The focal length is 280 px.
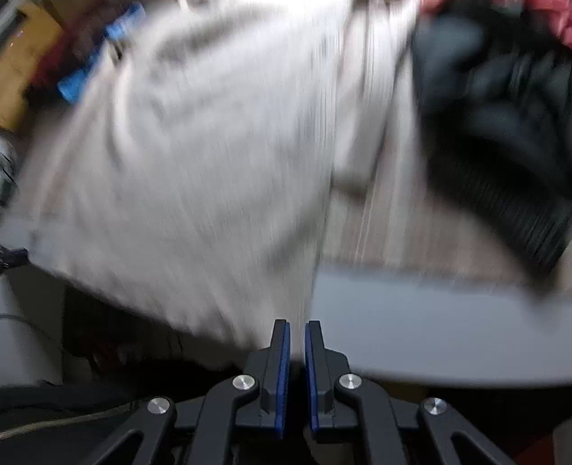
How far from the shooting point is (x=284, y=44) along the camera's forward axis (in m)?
0.208

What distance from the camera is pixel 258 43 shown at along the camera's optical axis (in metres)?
0.219

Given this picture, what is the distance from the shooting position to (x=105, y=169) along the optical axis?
9.64 inches

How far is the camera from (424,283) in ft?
0.544

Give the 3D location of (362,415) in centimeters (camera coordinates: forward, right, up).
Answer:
(5.8, 1.9, -4.6)

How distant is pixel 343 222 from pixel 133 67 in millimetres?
353

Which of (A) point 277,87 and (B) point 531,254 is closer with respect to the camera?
(B) point 531,254

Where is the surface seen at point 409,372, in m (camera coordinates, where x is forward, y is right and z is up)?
(0.153, 0.080, -0.090)

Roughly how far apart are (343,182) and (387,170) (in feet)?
0.133

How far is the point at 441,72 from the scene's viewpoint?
6.05 inches

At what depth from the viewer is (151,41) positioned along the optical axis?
30.3 cm

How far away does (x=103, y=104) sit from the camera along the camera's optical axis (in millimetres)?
292

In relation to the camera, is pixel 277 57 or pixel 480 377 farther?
pixel 277 57

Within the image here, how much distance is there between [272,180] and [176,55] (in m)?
0.227

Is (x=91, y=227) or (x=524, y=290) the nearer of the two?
(x=524, y=290)

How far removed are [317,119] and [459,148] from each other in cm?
10.4

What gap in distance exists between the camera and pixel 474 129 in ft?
0.482

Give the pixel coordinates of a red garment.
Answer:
(567, 31)
